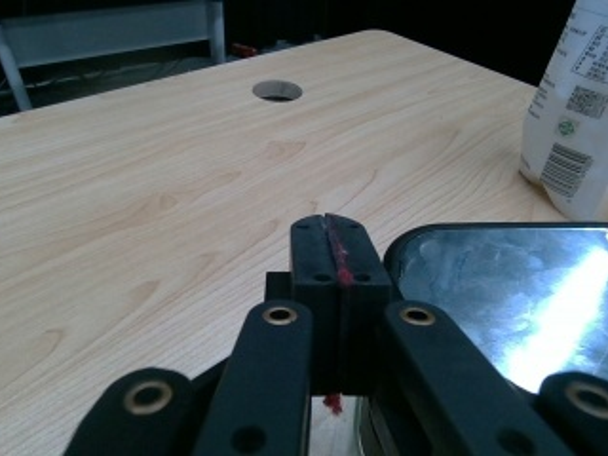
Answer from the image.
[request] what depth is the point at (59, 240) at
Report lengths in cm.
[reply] 23.4 cm
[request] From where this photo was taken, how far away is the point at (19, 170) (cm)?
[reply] 27.8 cm
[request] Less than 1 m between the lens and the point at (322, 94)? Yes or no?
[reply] Yes
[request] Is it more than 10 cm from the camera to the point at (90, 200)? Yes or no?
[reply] Yes
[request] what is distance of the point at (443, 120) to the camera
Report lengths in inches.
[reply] 15.3 in
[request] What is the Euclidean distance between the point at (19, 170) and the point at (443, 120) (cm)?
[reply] 35.1 cm
